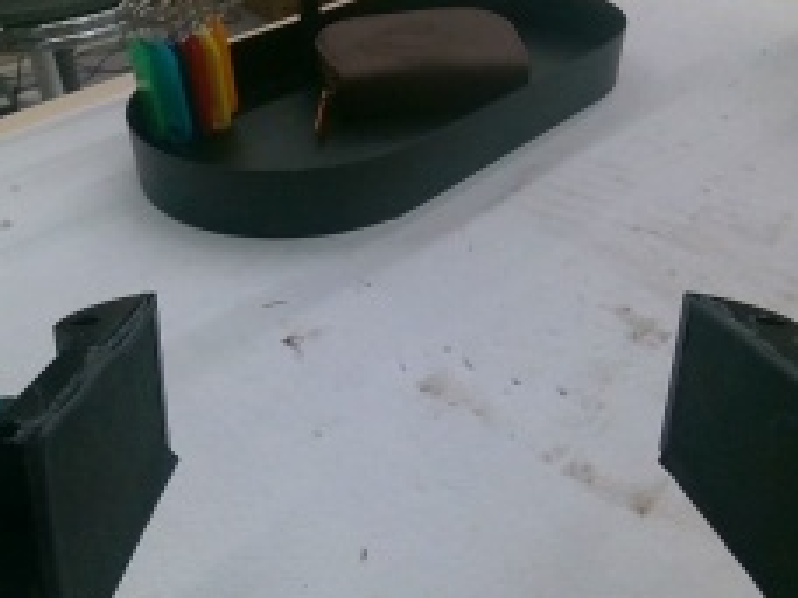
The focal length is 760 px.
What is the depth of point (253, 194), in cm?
29.4
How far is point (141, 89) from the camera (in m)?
0.35
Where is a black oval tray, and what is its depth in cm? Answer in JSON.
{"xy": [260, 183], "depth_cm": 29.0}
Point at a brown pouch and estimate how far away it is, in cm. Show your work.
Location: (418, 64)
Endpoints: (322, 78), (523, 47)
Apparent size = √((523 − 322)² + (78 − 47)²) = 203 px
Real size ≈ 10.4 cm
Depth = focal length × real size / apparent size = 760 × 10.4 / 203 = 38.9 cm
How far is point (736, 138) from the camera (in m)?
0.36
